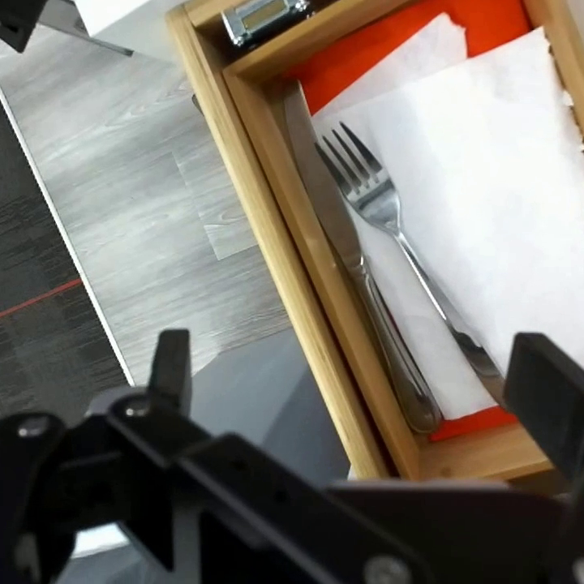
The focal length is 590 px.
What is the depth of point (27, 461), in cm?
9.8
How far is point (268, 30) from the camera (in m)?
0.298
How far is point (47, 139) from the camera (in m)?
1.217
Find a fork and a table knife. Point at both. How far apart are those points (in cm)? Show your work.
Fork: pixel (357, 171), depth ≈ 34.9 cm
Table knife: pixel (411, 388), depth ≈ 36.9 cm
Difference across the image ≈ 13.6 cm
Depth difference = 36.9 − 34.9 = 2.0 cm
Straight-line distance = √(difference across the image² + depth difference²) = √(13.6² + 2.0²) = 13.7 cm
